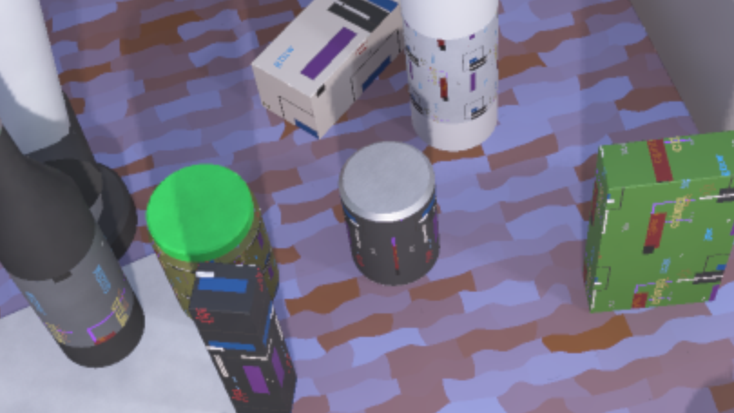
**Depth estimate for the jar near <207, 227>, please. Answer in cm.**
~88.3 cm

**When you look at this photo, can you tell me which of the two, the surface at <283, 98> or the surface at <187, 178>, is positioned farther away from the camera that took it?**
the surface at <283, 98>

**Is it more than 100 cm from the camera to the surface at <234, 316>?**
no

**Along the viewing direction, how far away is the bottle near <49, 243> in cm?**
~81.1 cm

